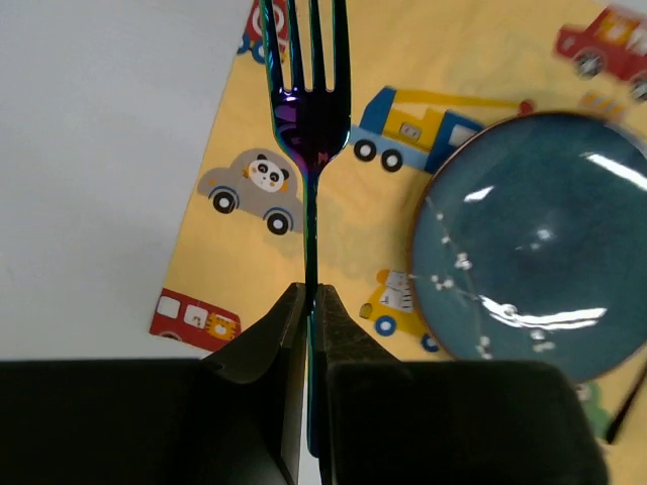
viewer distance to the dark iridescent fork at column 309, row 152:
12cm.
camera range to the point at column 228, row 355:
8cm.
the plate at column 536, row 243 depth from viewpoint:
31cm.
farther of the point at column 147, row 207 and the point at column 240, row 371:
The point at column 147, row 207.
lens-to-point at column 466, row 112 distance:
31cm.
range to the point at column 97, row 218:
32cm.
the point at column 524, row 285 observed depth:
32cm.
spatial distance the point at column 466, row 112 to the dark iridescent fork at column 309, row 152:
23cm.
